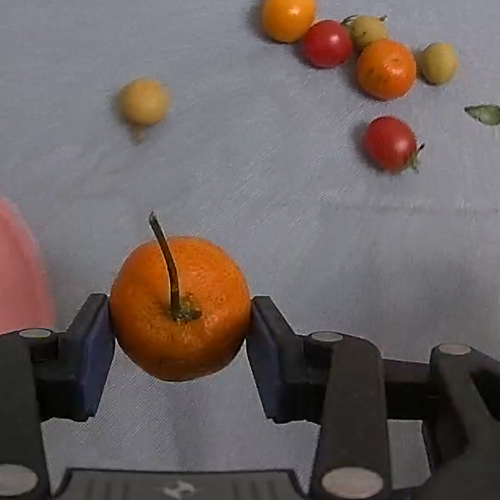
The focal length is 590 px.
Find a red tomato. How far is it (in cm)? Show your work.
Position in the image: (328, 43)
Edges: (308, 31), (346, 61)
Apparent span = √((346 − 308)² + (61 − 31)²) = 48 px
True span ≈ 3.2 cm
Depth = focal length × true span / apparent span = 590 × 3.2 / 48 = 39.3 cm
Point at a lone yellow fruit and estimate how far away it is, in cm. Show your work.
Position in the image: (144, 101)
Edges: (117, 116), (168, 90)
Apparent span = √((168 − 117)² + (116 − 90)²) = 57 px
True span ≈ 3.3 cm
Depth = focal length × true span / apparent span = 590 × 3.3 / 57 = 34.2 cm
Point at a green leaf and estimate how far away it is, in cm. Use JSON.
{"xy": [483, 114], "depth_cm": 37.7}
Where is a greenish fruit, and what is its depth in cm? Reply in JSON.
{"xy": [366, 30], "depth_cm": 37.6}
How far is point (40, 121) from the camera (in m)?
0.346
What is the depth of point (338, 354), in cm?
9.6
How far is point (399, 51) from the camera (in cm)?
35.8
